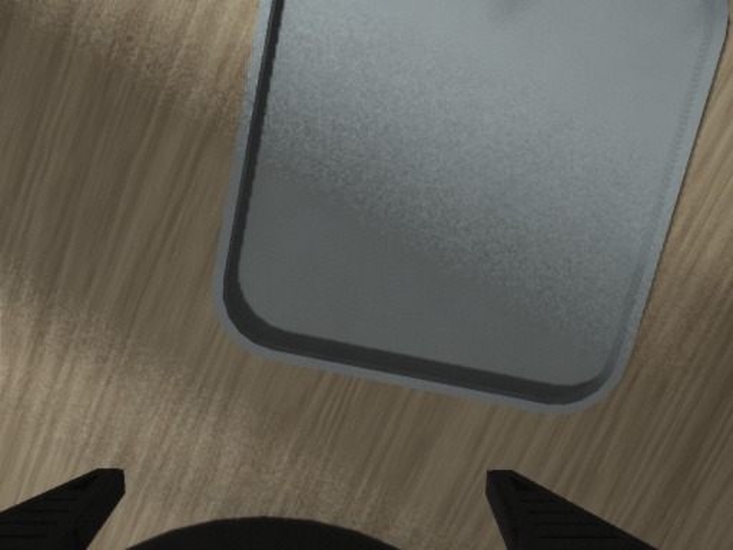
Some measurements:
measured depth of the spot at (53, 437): 31.3 cm
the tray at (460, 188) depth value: 29.3 cm
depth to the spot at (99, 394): 31.0 cm
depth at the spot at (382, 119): 28.6 cm
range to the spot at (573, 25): 28.1 cm
